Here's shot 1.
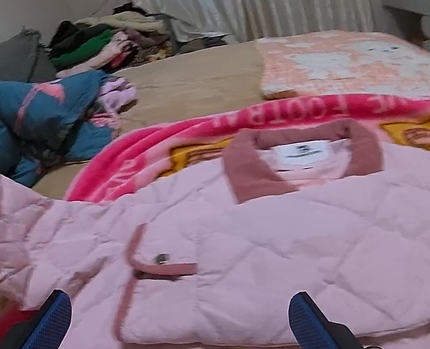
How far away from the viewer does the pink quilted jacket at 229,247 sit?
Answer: The camera sees the pink quilted jacket at 229,247 at a depth of 23.9 cm.
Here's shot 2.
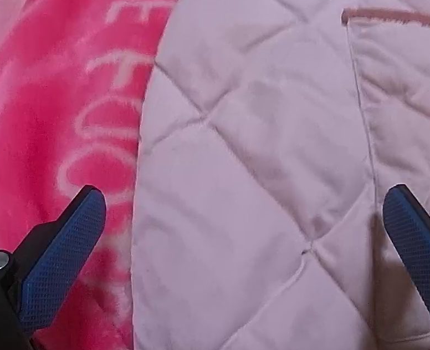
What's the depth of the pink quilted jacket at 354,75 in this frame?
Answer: Looking through the camera, the pink quilted jacket at 354,75 is about 13.8 cm away.
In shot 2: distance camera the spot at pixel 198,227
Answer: The estimated depth of the spot at pixel 198,227 from the camera is 11.8 cm.
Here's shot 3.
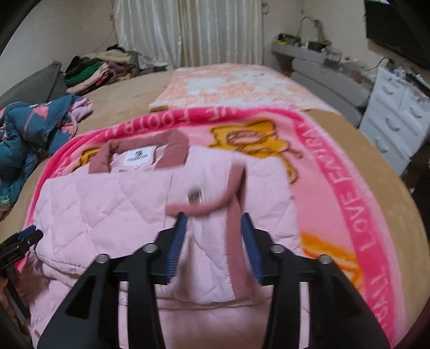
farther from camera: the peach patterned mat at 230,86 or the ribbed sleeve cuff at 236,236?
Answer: Of the peach patterned mat at 230,86 and the ribbed sleeve cuff at 236,236, the one with the larger depth is the peach patterned mat.
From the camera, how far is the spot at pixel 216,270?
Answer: From the viewpoint of this photo, the spot at pixel 216,270 is 12.4 cm away.
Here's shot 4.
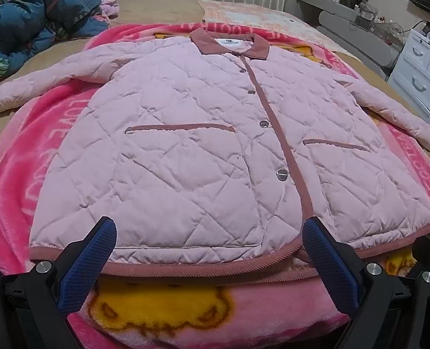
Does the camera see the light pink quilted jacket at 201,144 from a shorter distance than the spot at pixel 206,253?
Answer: Nope.
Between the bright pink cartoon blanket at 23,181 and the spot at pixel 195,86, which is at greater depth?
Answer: Out of the bright pink cartoon blanket at 23,181 and the spot at pixel 195,86, the one further from the camera is the spot at pixel 195,86.
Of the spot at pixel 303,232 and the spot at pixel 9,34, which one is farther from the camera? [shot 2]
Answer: Of the spot at pixel 9,34 and the spot at pixel 303,232, the one with the larger depth is the spot at pixel 9,34.
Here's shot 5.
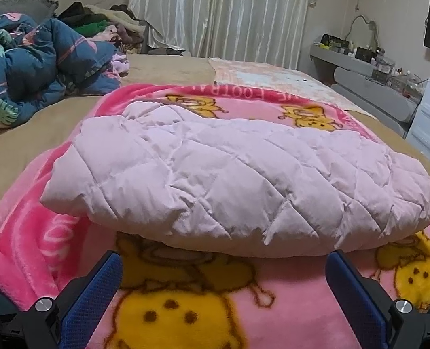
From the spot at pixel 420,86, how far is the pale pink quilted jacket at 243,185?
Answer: Measured in 3D, the distance from the spot at pixel 420,86 to the pale pink quilted jacket at 243,185 is 210.8 cm.
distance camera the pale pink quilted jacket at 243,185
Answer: The scene depth at the pale pink quilted jacket at 243,185 is 26.5 cm.
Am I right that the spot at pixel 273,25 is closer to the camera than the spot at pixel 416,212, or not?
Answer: Nope.
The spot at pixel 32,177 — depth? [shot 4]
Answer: From the lens, the spot at pixel 32,177 is about 23.2 cm away.
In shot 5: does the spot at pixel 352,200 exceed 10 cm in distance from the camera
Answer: Yep.
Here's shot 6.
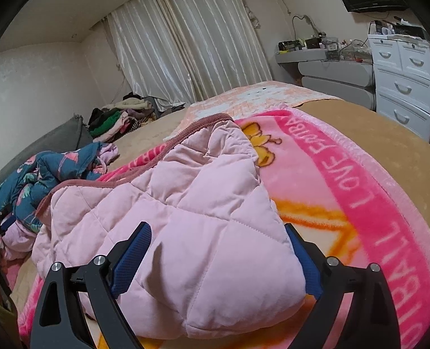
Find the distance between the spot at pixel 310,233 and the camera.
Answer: From the viewpoint of this photo, the spot at pixel 310,233 is 17.6 cm away.
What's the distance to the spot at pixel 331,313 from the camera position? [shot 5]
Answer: The distance from the camera to the spot at pixel 331,313 comes out to 24.2 cm.
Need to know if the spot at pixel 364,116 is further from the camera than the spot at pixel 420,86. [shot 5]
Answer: Nope.
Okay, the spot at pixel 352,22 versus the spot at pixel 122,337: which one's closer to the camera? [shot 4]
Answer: Of the spot at pixel 122,337 and the spot at pixel 352,22, the one nearer the lens is the spot at pixel 122,337.
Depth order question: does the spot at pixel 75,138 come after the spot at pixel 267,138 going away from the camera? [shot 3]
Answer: Yep.
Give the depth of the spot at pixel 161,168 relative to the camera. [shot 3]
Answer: The spot at pixel 161,168 sits 27.1 cm from the camera.
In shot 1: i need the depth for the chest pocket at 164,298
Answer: The photo places the chest pocket at 164,298 at a depth of 22.3 cm.
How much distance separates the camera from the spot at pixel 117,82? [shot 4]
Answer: Seen from the camera, the spot at pixel 117,82 lies at a depth of 35.0 cm.
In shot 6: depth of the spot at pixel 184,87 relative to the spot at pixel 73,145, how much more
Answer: Behind the spot at pixel 73,145, at a greater camera distance, sits the spot at pixel 184,87, by 84.0 cm.
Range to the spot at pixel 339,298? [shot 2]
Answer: The estimated depth of the spot at pixel 339,298 from the camera is 10.8 cm.
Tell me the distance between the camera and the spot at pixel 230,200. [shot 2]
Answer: The z-distance from the camera to the spot at pixel 230,200 is 12.1 cm.
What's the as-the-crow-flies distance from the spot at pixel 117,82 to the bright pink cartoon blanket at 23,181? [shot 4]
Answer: The actual distance between the spot at pixel 117,82 and the bright pink cartoon blanket at 23,181 is close to 23.0 cm.
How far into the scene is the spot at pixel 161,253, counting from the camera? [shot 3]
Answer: Seen from the camera, the spot at pixel 161,253 lies at a depth of 7.6 cm.
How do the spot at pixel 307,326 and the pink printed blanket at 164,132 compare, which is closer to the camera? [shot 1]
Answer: Weighing the spot at pixel 307,326 against the pink printed blanket at 164,132 for camera distance, the nearer is the spot at pixel 307,326.
